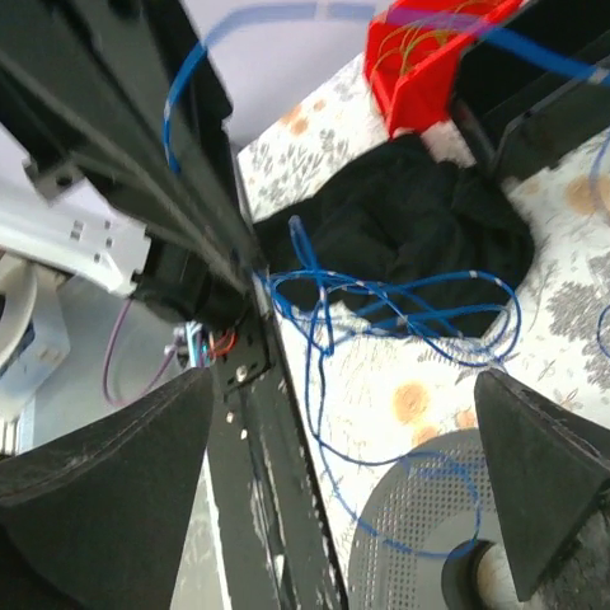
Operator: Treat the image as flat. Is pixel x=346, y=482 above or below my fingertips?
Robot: Pixel x=346, y=482 appears below the fingertips in the image.
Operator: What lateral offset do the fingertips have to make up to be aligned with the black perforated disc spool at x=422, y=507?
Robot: My estimate is 5.4 cm right.
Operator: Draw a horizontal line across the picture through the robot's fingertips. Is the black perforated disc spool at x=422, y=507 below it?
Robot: Yes.
